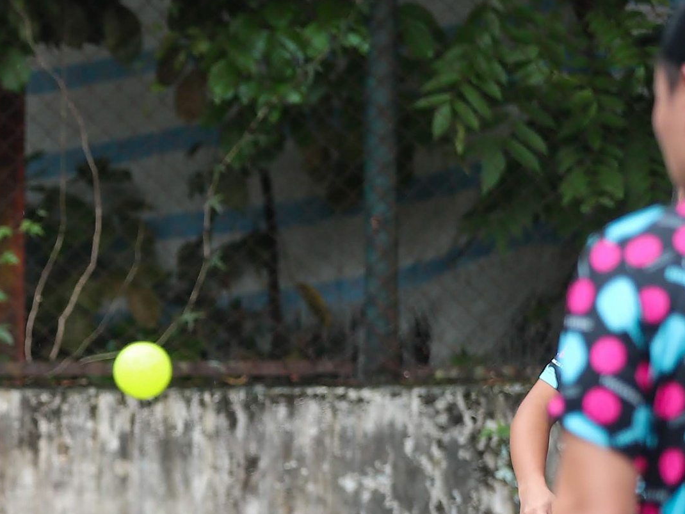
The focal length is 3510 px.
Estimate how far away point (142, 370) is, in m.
14.789
